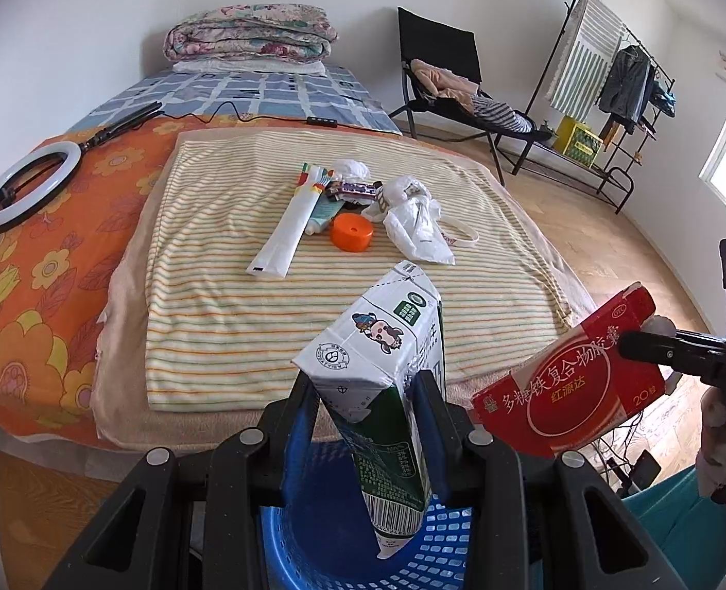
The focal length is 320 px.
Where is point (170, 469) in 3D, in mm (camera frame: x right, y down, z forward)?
(-49, 44, 60)

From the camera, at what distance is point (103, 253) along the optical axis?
0.277m

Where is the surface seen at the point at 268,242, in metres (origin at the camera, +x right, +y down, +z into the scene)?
(-0.098, -0.055, 0.316)

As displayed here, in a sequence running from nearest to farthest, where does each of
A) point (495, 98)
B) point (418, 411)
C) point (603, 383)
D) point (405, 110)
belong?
point (418, 411) < point (603, 383) < point (405, 110) < point (495, 98)

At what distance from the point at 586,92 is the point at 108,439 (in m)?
2.575

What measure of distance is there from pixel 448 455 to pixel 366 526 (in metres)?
0.181

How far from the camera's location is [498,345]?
0.320m

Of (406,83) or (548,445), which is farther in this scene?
(406,83)

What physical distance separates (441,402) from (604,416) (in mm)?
158

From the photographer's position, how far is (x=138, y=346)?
21.4cm

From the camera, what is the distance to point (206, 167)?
1.323ft

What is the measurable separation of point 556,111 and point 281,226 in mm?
2316

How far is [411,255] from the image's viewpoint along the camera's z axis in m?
0.363

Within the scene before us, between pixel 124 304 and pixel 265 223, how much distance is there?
0.603ft

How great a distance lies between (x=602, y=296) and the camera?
1126 mm

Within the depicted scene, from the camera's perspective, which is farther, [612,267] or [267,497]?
[612,267]

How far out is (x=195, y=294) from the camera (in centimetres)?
26.0

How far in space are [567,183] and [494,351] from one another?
252.8 cm

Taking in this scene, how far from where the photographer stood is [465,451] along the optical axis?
74 mm

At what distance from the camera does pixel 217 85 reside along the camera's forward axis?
2.733 ft

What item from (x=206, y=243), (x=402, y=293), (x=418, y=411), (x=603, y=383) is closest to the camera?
(x=418, y=411)

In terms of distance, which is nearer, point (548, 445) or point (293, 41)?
point (548, 445)

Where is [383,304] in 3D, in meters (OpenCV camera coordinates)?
(0.008, 0.004, 0.127)
